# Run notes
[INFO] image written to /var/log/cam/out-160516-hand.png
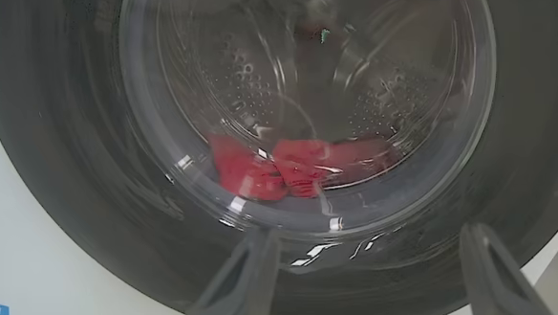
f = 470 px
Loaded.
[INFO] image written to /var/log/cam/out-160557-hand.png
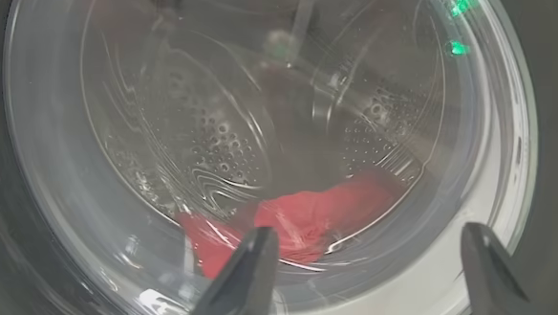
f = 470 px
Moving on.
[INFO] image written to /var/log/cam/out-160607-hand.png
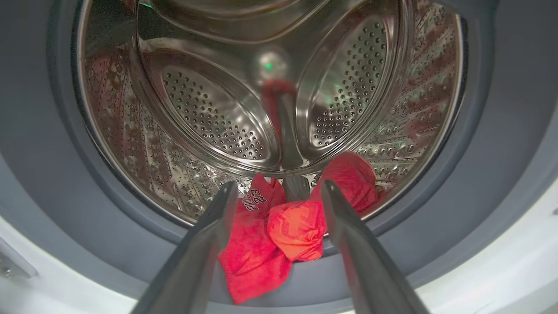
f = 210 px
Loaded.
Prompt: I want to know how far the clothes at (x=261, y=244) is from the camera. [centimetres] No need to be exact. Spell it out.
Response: Twenty-two centimetres.

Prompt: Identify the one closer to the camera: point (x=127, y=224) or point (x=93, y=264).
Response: Point (x=93, y=264).

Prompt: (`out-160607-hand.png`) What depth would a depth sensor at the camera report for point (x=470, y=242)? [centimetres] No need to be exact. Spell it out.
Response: Thirteen centimetres.

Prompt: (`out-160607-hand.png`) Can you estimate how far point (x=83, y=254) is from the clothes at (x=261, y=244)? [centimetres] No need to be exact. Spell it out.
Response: Fifteen centimetres.

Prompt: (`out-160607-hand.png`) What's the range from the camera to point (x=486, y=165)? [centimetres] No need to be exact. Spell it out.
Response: Twelve centimetres.

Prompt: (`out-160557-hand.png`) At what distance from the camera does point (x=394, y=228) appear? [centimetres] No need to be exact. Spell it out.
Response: Thirty-eight centimetres.

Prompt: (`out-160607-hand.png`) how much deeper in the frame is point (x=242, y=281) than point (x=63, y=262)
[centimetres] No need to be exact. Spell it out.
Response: Eight centimetres.

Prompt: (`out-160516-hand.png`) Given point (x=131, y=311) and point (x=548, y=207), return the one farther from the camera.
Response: Point (x=131, y=311).

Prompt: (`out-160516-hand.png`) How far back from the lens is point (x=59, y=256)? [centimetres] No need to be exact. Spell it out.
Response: Forty-eight centimetres.

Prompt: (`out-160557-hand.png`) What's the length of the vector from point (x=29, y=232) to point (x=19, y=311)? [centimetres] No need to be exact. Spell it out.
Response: Five centimetres.

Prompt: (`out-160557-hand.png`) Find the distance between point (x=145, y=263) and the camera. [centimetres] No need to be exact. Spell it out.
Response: Thirty-seven centimetres.

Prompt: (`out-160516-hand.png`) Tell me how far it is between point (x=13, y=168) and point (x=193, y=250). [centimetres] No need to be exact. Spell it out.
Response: Fifteen centimetres.

